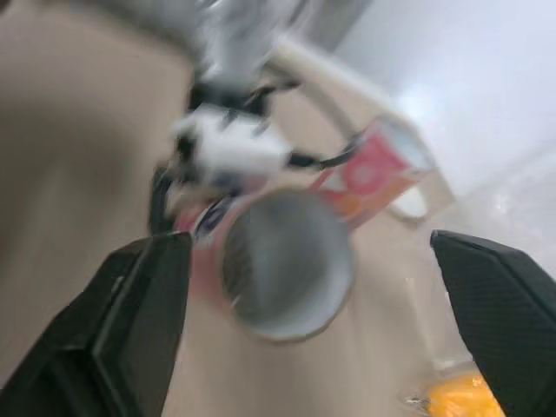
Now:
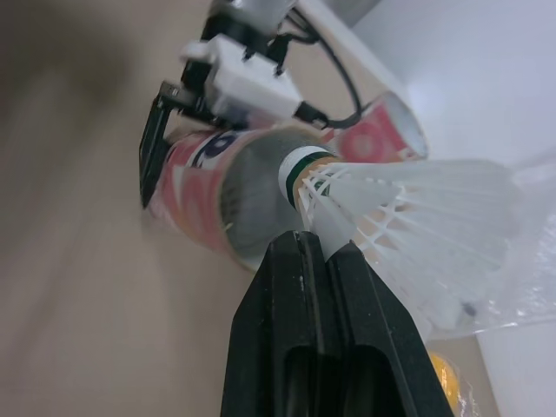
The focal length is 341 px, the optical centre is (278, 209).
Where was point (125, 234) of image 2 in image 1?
hidden
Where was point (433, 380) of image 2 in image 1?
on the gripper
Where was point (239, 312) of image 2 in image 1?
on the gripper
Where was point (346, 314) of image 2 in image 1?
on the gripper
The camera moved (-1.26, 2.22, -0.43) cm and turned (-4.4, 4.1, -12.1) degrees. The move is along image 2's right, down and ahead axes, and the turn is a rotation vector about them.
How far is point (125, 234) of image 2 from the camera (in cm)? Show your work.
Match in image 1: hidden, so can't triangulate
Depth ≈ 23.4 cm
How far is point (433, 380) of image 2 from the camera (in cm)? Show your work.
Match in image 1: it moves with the camera, so can't triangulate
Depth ≈ 5.5 cm
